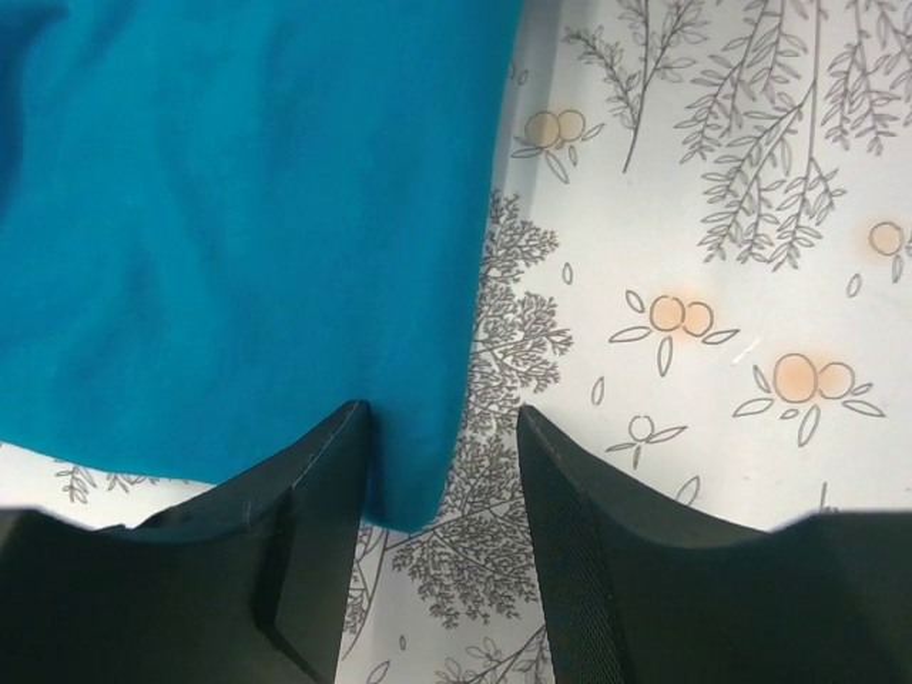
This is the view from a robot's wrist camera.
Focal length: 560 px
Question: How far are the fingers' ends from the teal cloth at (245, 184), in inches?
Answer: 3.3 inches

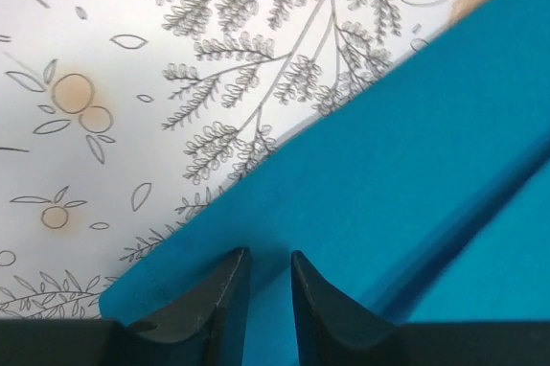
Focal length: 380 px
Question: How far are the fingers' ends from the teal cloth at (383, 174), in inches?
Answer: 2.3 inches

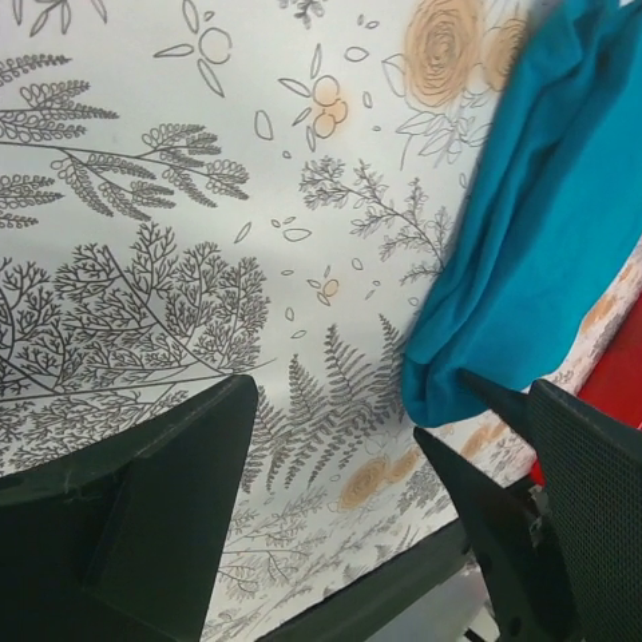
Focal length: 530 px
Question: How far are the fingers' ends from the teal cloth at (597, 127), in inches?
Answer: 5.7 inches

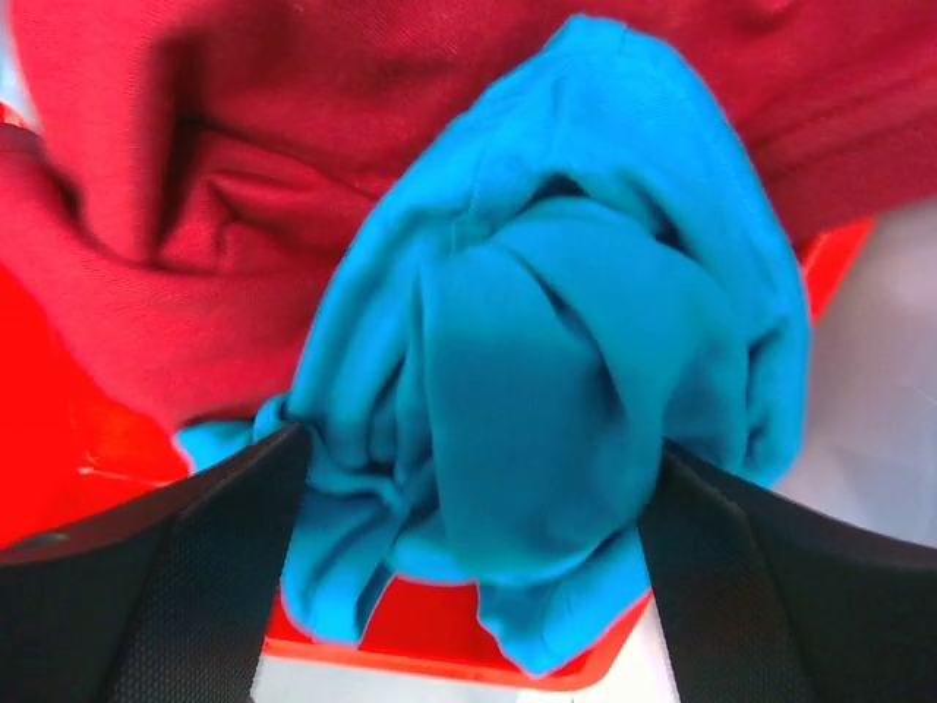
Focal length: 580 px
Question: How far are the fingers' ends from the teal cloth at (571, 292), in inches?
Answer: 2.1 inches

